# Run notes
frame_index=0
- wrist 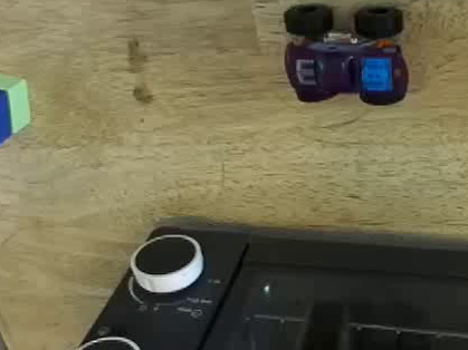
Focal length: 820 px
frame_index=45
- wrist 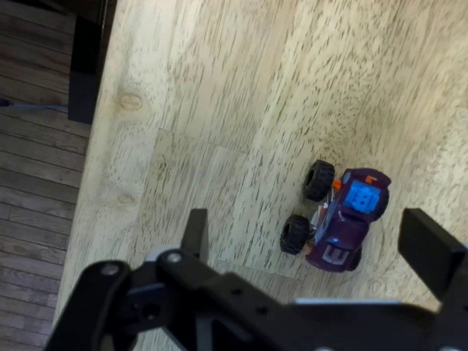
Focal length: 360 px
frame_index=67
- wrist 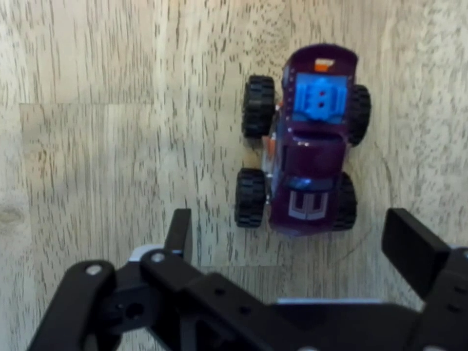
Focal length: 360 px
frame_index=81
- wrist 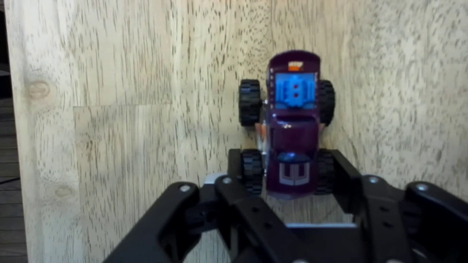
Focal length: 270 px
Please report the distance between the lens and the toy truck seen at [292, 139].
4.8 inches
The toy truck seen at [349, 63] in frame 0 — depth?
17.5 inches
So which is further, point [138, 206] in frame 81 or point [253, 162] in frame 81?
point [138, 206] in frame 81
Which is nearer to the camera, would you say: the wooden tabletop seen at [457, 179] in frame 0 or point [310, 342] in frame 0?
point [310, 342] in frame 0
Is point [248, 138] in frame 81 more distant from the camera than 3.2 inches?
yes
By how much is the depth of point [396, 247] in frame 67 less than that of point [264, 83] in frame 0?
14.8 inches
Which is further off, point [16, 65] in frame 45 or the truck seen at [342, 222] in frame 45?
point [16, 65] in frame 45
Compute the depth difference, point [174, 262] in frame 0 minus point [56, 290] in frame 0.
-5.7 inches
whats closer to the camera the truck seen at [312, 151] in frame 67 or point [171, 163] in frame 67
the truck seen at [312, 151] in frame 67
